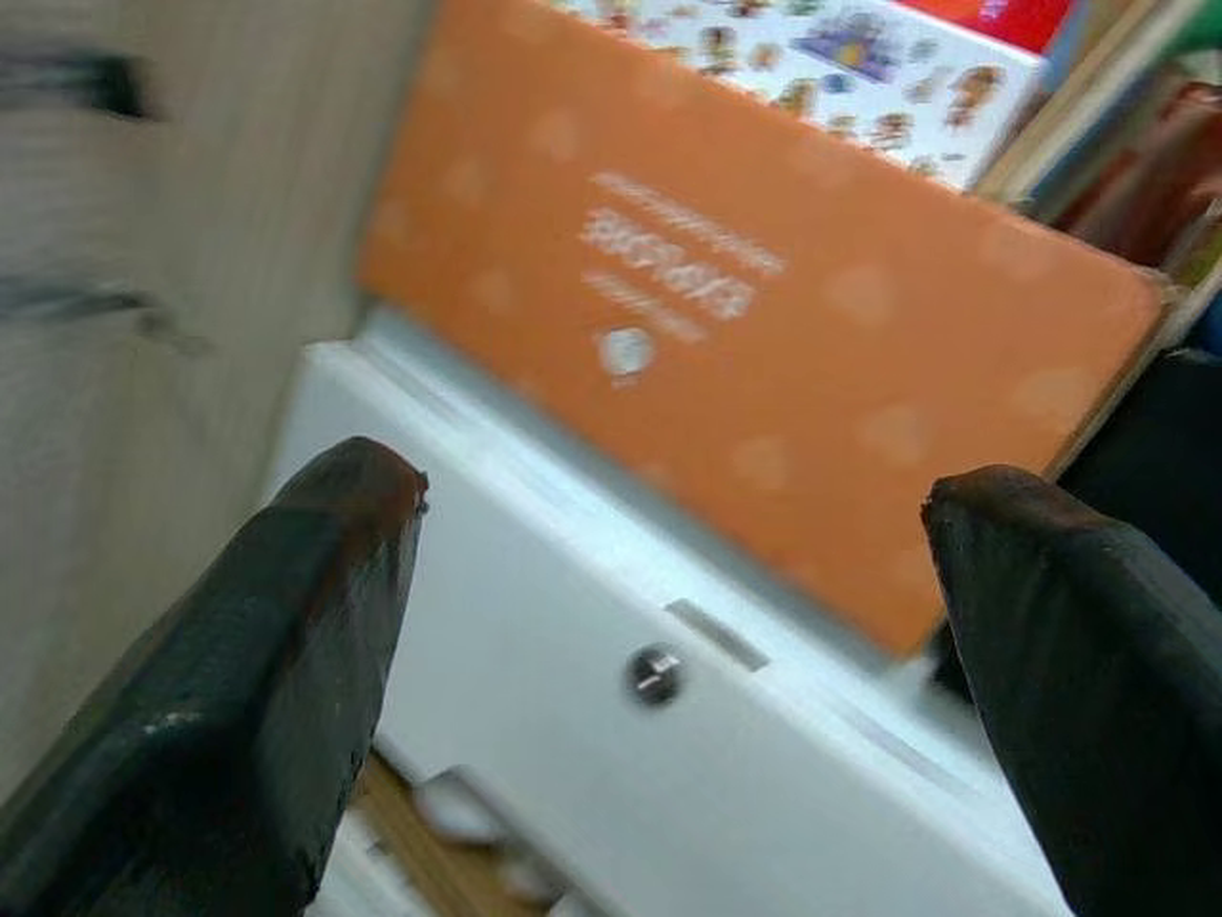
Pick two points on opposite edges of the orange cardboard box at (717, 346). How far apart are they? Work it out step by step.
Actual size: about 17.2 cm
Endpoints: (656, 483), (816, 130)
Size in pixels = sqrt((816 - 656)^2 + (483 - 130)^2) = 388 px
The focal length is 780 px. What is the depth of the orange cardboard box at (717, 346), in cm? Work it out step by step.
Depth = focal length * actual size / size in pixels = 780 * 17.2 / 388 = 34.6 cm
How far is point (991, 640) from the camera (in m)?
0.09
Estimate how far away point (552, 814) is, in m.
0.39
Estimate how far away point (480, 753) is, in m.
0.41
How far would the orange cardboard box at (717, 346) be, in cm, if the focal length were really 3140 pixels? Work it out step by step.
Depth = focal length * actual size / size in pixels = 3140 * 17.2 / 388 = 139.2 cm
